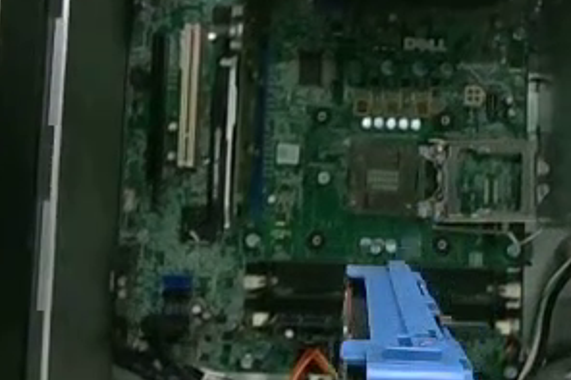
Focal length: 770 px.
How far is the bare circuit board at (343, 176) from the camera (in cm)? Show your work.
Real span ≈ 24.7 cm
Edges: (125, 163), (537, 189)
Span in pixels = √((537 − 125)² + (189 − 163)²) = 413 px
Depth = focal length × real span ÷ span in pixels = 770 × 24.7 ÷ 413 = 46.1 cm
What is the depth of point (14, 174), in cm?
30.9
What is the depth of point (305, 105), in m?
0.469
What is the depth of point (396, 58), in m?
0.469
